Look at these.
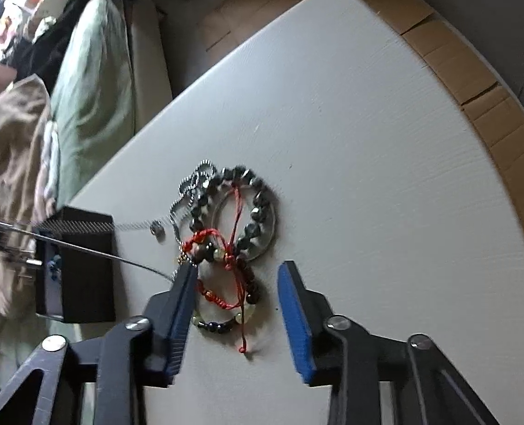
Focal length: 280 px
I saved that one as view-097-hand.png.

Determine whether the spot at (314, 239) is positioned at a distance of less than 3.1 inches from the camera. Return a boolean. false
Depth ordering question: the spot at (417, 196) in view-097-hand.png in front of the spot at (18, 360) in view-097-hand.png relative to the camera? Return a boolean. true
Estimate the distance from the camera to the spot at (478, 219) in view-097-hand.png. 4.2 inches or so.
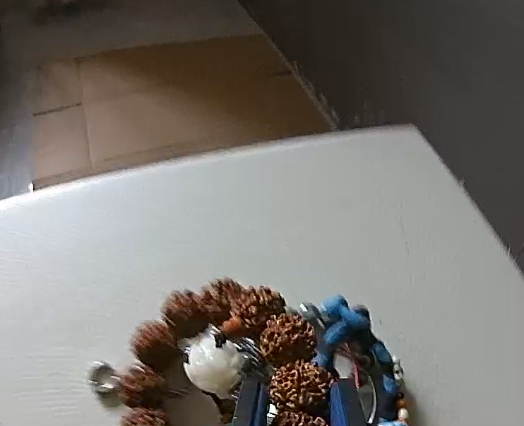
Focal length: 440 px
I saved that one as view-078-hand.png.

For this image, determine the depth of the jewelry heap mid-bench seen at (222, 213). I'd estimate 8.8 inches.
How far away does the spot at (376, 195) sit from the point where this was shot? 9.7 inches or so.
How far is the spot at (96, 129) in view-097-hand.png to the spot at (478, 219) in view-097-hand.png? That's roughly 23.6 inches.
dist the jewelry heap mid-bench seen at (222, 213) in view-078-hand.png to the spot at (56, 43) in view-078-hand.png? Close to 46.9 inches.
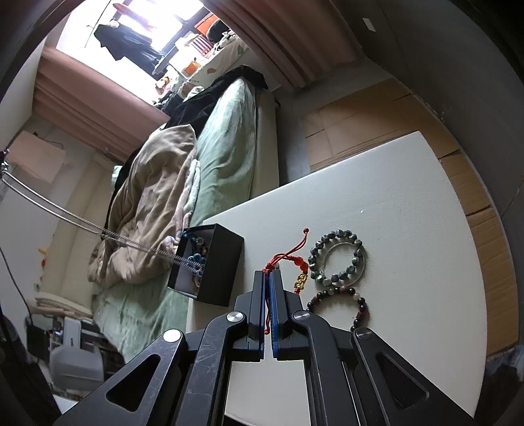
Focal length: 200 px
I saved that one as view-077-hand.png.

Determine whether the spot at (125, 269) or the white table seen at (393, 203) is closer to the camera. That would be the white table seen at (393, 203).
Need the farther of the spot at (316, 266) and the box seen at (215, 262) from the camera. Farther: the box seen at (215, 262)
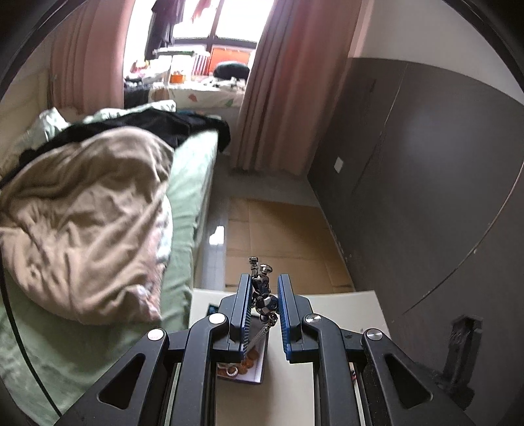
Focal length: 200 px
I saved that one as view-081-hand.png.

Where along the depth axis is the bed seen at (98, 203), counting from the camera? I'd estimate 13.8 inches.
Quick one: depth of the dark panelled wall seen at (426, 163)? Approximately 23.2 inches.
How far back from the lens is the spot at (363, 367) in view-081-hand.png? Its depth is about 2.2 inches.
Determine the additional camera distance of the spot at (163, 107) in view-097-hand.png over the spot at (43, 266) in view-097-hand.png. Looks like 18.4 inches.
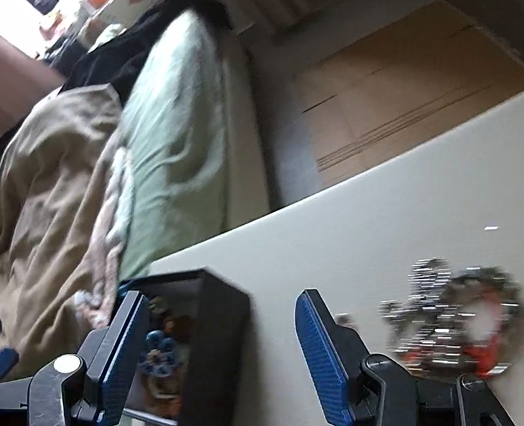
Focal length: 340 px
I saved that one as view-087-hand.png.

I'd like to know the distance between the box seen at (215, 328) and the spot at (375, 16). I'd say 51.0 inches.
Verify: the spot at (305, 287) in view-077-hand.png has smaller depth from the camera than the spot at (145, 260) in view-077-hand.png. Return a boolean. true
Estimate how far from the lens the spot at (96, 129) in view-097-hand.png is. Looks like 19.0 inches.
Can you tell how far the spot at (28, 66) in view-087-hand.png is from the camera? That's 52.3 inches.
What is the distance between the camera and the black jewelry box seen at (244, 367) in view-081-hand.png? About 10.4 inches from the camera.
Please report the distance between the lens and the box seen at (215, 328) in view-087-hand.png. Its depth is about 8.6 inches.
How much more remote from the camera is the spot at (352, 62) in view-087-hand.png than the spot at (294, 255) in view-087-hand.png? About 30.7 inches.
